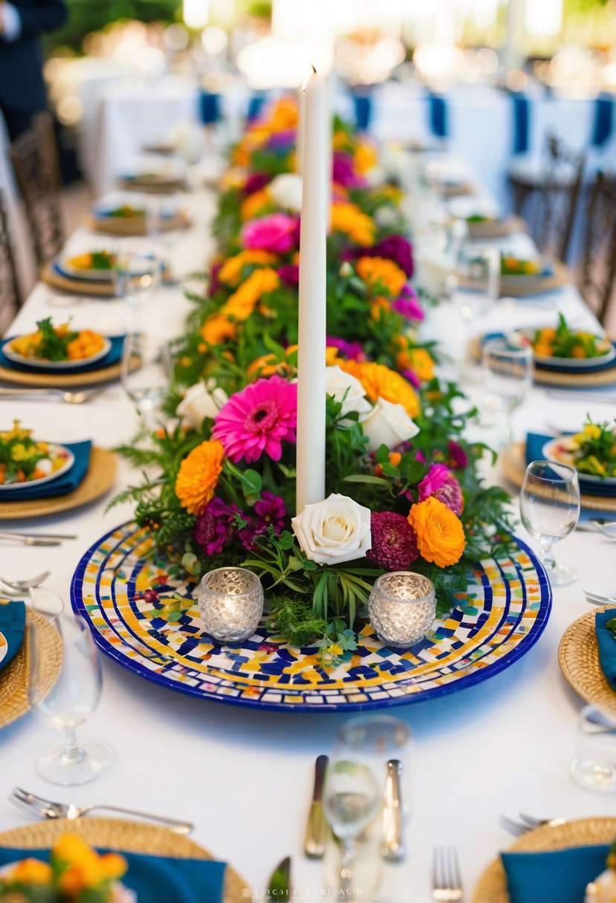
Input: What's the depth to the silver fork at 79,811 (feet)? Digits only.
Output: 5
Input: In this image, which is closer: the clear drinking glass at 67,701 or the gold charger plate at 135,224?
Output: clear drinking glass
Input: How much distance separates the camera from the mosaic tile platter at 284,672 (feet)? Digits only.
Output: 6
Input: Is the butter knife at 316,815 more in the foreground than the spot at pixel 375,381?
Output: yep
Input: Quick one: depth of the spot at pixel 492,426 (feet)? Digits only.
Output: 8
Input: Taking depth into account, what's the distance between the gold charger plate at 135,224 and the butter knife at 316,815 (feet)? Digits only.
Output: 9
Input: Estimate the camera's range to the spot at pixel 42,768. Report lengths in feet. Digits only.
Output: 5
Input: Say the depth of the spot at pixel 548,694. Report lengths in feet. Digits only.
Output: 6
